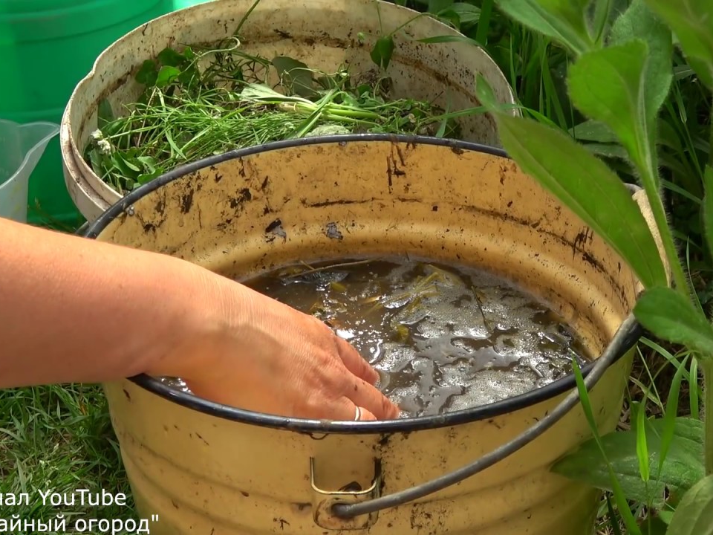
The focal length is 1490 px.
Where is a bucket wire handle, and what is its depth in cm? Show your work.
Position in the image: (509, 447)
Endpoints: (339, 516), (641, 331)
Size in the image = sqrt((641 - 339)^2 + (516 - 331)^2) = 354 px
Real size: about 17.2 cm
Distance = focal length * real size / size in the image = 1490 * 17.2 / 354 = 72.4 cm
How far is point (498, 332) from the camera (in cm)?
97.0
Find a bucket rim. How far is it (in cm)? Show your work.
Position in the image: (312, 423)
Endpoints: (106, 209), (555, 396)
Size in the image = sqrt((555 - 106)^2 + (396 - 209)^2) = 486 px
Real size: about 23.3 cm
Distance = focal length * real size / size in the image = 1490 * 23.3 / 486 = 71.4 cm
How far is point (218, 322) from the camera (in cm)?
75.1
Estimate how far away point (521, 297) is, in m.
1.007
